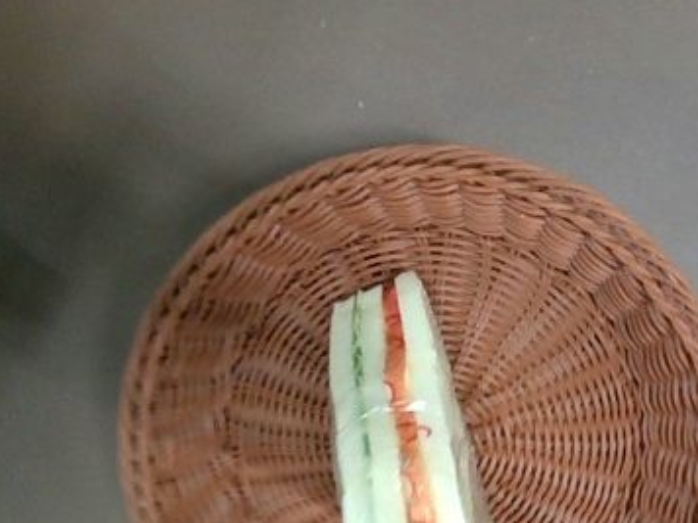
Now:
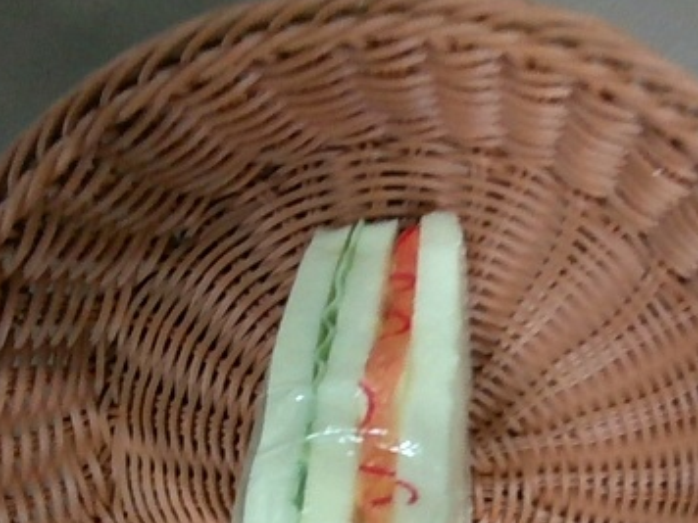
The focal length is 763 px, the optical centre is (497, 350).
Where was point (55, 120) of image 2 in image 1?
[175, 281]
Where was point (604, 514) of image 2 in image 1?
[559, 431]
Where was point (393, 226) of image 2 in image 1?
[379, 289]
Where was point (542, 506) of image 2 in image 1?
[518, 436]
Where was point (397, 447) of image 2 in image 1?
[412, 407]
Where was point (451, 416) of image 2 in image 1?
[440, 385]
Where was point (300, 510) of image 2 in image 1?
[369, 455]
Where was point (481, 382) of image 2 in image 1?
[458, 368]
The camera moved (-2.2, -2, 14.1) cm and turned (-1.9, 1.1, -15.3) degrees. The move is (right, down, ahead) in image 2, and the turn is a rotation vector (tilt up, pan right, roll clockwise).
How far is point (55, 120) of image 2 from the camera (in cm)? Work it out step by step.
Same point in image 1: (175, 281)
Lens distortion: small
Without the rotation = (175, 281) rotated by (1.9, -1.1, 15.3) degrees = (189, 169)
Parallax in x = 189 - 55 = 134 px
Pixels from centre = 189 - 497 = -308 px
Depth = (focal length × move right - pixels from centre × move ahead) / parallax = (763 × (-2.2) - (-308) × 14.1) / 134 = (-1678.6 - (-4342.8)) / 134 = 2664.2 / 134 = 19.9 cm
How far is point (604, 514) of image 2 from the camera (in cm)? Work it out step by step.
Same point in image 1: (559, 431)
Lens distortion: small
Without the rotation = (559, 431) rotated by (1.9, -1.1, 15.3) degrees = (524, 417)
Parallax in y = 417 - 514 = -97 px
Pixels from centre = 417 - 350 = 67 px
Depth = (focal length × move down - pixels from centre × move ahead) / parallax = (763 × (-2) - 67 × 14.1) / (-97) = (-1526 - 944.7) / (-97) = -2470.7 / (-97) = 25.5 cm
